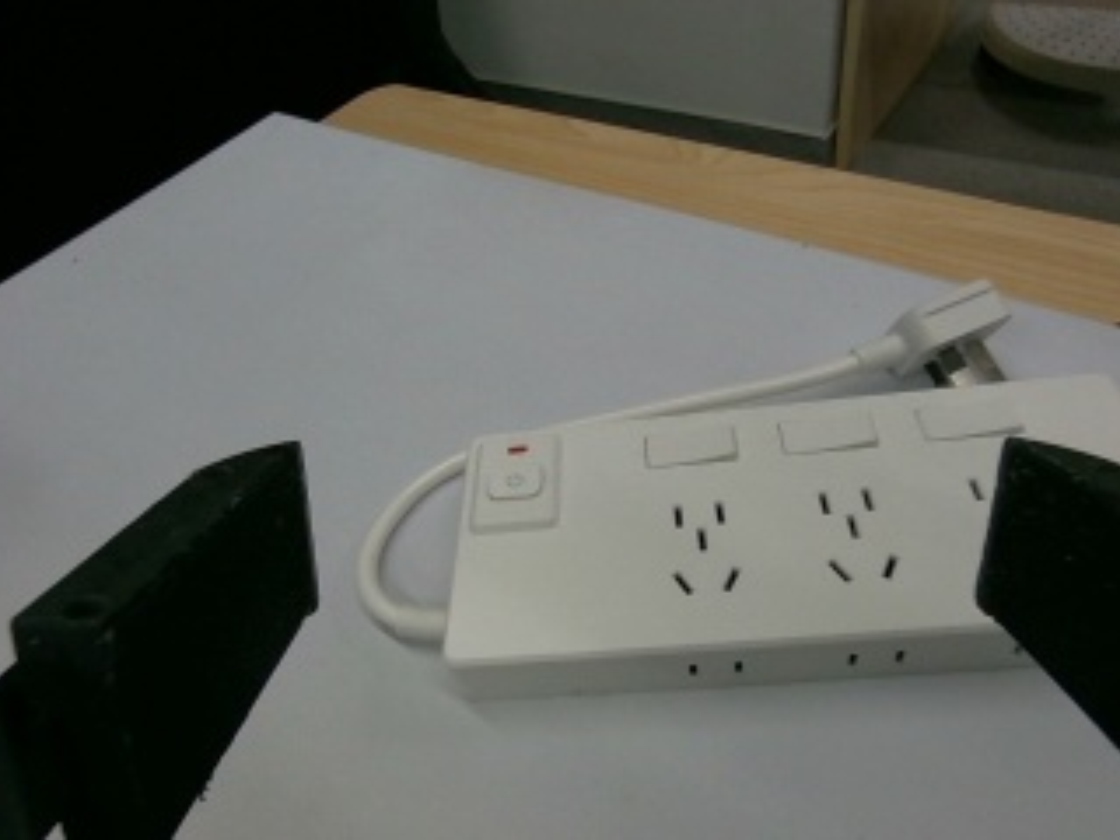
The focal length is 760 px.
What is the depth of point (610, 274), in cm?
36.1
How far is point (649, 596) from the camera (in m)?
0.22
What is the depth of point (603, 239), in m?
0.38
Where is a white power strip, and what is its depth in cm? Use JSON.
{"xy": [726, 547], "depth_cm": 22.3}
